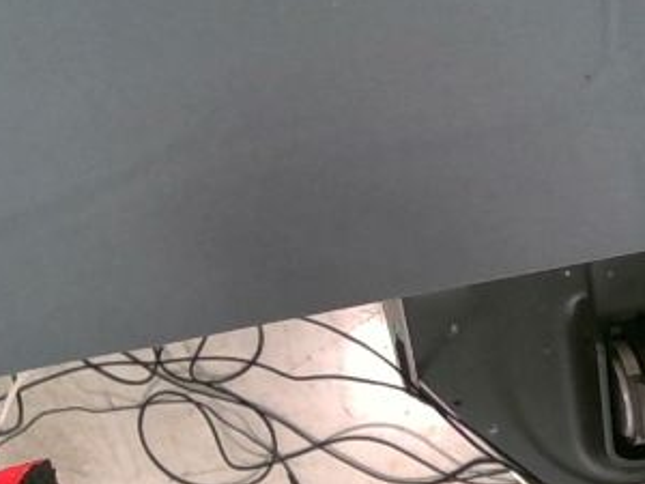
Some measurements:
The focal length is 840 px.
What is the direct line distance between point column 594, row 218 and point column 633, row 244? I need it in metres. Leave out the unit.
0.02
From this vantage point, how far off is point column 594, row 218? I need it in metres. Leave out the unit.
0.30
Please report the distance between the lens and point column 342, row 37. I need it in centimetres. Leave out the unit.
28
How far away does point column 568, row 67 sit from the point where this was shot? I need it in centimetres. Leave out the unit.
28
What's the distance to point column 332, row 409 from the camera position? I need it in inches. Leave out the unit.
54
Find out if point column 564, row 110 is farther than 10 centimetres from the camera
yes
